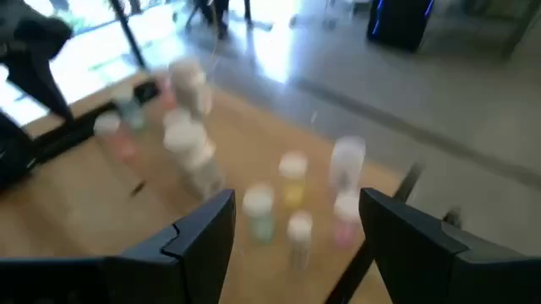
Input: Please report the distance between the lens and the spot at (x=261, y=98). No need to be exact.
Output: ~213 cm.
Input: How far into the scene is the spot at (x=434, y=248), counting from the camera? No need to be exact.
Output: ~6 cm.
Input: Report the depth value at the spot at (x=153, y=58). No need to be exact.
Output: ~264 cm.
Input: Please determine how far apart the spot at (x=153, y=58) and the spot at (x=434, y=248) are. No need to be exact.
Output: ~300 cm.
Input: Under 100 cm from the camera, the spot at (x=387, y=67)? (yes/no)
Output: No.
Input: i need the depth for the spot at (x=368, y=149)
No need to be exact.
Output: ~171 cm.
